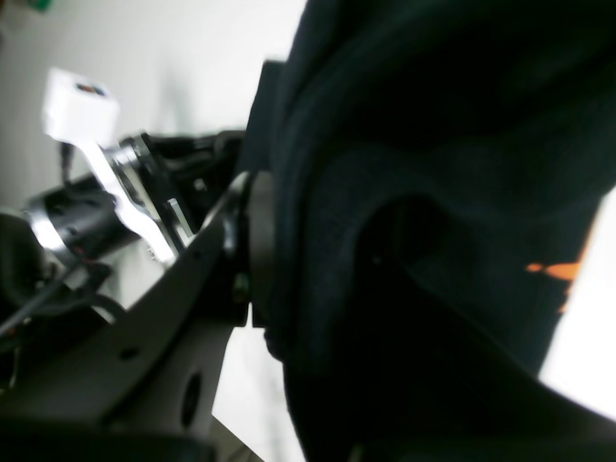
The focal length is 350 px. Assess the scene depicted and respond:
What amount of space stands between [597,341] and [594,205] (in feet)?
0.221

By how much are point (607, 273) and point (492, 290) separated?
5.8 centimetres

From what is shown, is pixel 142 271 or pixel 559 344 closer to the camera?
pixel 559 344

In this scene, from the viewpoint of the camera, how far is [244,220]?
9.6cm

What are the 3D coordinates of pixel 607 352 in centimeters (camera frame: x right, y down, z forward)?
(14.4, 5.9, 17.8)

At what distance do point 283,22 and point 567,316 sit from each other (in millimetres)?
274

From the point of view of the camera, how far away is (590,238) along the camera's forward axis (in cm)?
17.4

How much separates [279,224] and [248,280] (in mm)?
18

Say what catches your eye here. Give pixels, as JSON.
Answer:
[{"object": "cloth", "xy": [419, 160]}]

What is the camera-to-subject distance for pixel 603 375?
0.585ft

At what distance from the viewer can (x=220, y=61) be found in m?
0.311

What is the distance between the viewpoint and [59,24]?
1.537ft

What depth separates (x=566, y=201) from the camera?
6.62 inches

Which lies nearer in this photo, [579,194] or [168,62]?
[579,194]

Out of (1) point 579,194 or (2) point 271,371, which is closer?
(1) point 579,194

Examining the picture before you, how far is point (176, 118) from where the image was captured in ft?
1.106

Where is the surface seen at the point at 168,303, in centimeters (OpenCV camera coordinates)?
(-2.8, 1.4, 6.8)

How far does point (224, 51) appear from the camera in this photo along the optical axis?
12.18 inches
